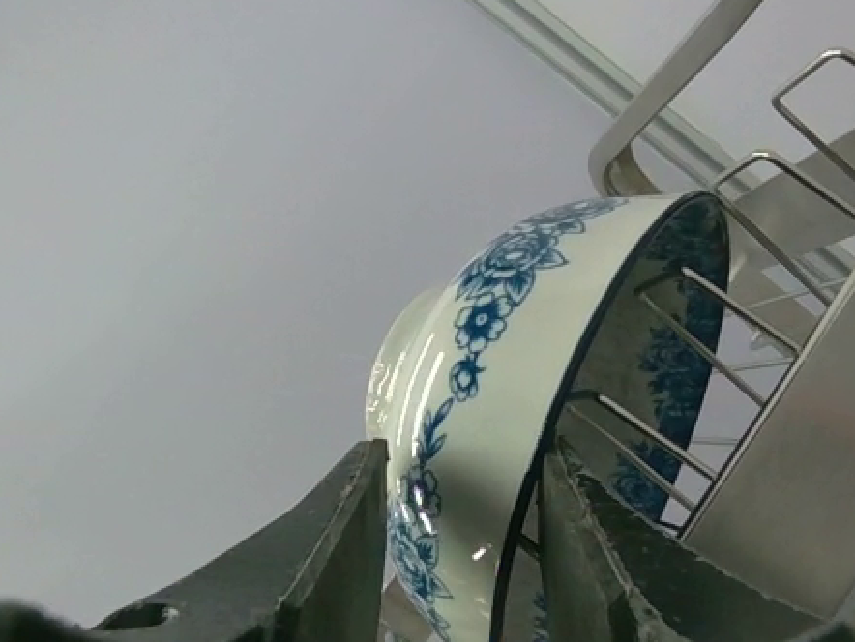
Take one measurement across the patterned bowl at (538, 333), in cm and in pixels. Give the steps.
Physical size ~ 9.0 cm
Edge pixels: (444, 636), (608, 200)
Apparent size = sqrt((608 - 444)**2 + (636 - 200)**2) = 466 px
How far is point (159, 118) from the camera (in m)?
0.748
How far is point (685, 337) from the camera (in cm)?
22.3
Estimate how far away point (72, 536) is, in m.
0.796
